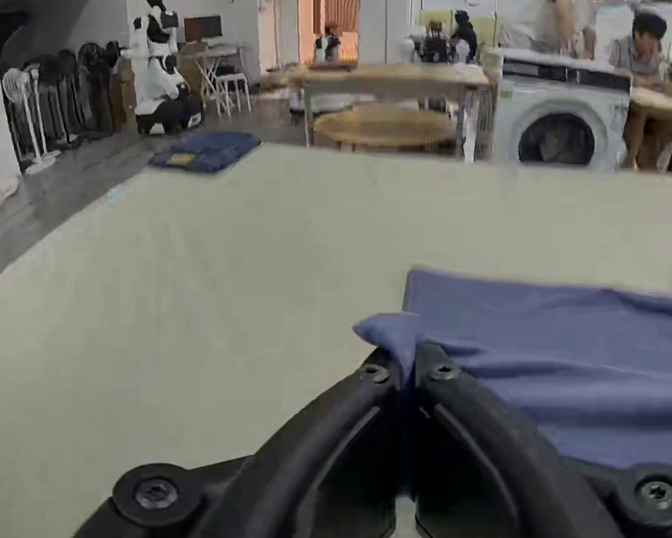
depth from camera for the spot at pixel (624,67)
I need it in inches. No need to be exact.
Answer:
55 in
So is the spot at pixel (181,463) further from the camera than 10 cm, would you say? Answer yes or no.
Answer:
Yes
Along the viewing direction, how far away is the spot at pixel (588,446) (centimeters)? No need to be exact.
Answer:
20 cm
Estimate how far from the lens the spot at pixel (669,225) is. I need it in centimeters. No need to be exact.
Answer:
54 cm
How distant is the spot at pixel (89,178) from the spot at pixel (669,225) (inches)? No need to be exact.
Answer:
139 in
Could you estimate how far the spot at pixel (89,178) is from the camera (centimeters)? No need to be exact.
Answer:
251 cm
